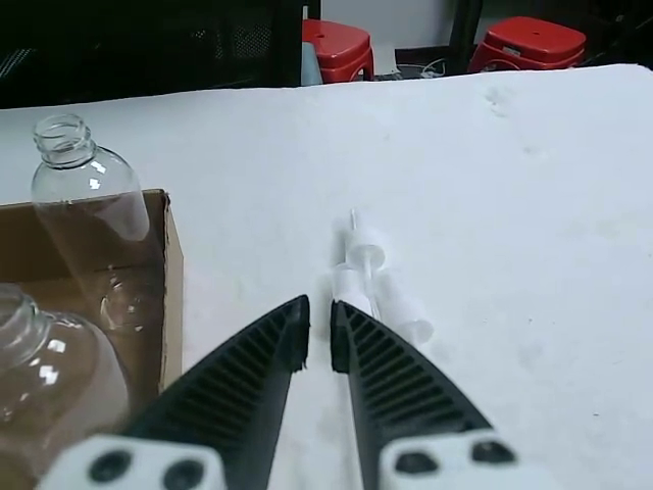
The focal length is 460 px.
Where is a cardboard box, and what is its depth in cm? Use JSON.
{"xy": [33, 262], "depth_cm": 26.6}
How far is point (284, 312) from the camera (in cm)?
13.2
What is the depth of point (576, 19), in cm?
222.9
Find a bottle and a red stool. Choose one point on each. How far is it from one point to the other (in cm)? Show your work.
Bottle: pixel (64, 393), depth ≈ 13.4 cm
Red stool: pixel (520, 43), depth ≈ 153.9 cm
Difference across the image ≈ 99.9 cm
Depth difference = 153.9 - 13.4 = 140.5 cm
Distance = √(difference across the image² + depth difference²) = √(99.9² + 140.5²) = 172.4 cm
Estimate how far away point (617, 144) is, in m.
0.42
